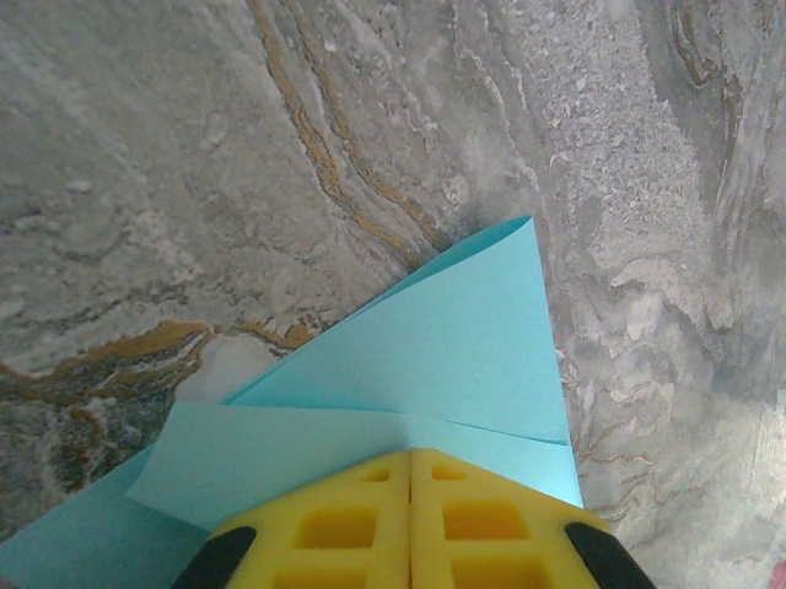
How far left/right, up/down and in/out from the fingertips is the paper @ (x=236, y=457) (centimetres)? Left 2.5 centimetres; up 1.9 centimetres; back 1.5 centimetres.
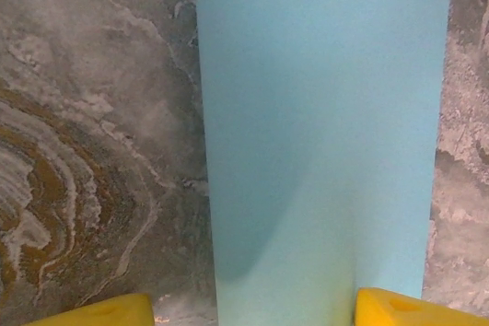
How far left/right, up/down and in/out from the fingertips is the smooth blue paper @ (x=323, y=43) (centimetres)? Right 1.7 centimetres; up 6.3 centimetres; forward 2.1 centimetres.
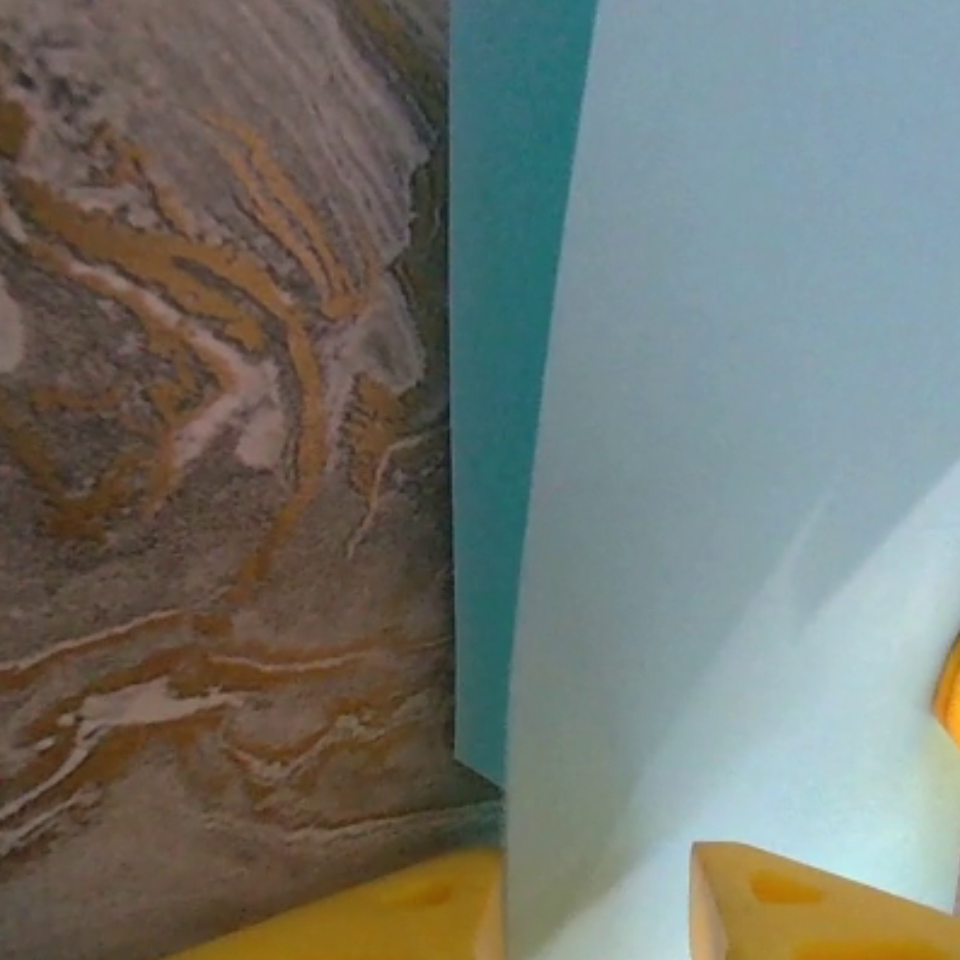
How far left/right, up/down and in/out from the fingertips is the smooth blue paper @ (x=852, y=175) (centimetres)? Right 2.6 centimetres; up 6.3 centimetres; forward 3.6 centimetres.
